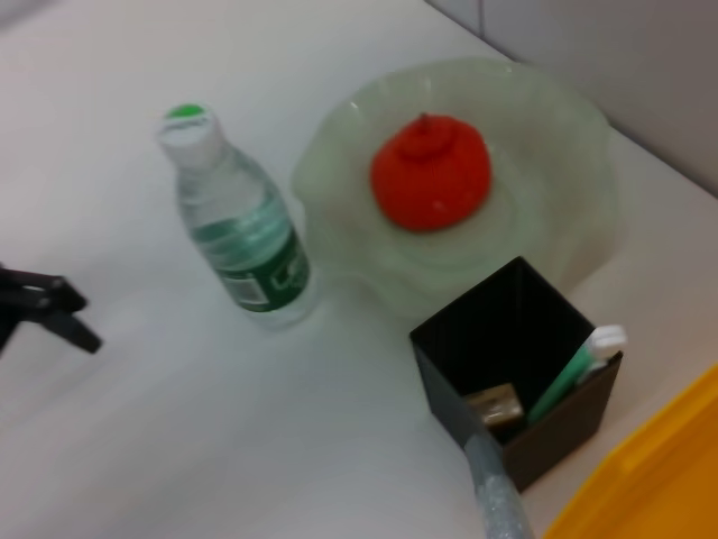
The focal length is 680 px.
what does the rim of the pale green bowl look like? It has a wavy, scalloped rim.
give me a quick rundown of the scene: A clear plastic bottle with a green label stands on a white surface next to a pale green bowl holding a round red object. In front of the bowl is an open black square container with a few small items in it. Part of something yellow-orange shows at the lower right, and a black piece pokes in from the left edge.
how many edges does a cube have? A cube has 12 edges.
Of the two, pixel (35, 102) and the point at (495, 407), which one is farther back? Probably pixel (35, 102).
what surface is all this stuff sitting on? a plain white tabletop
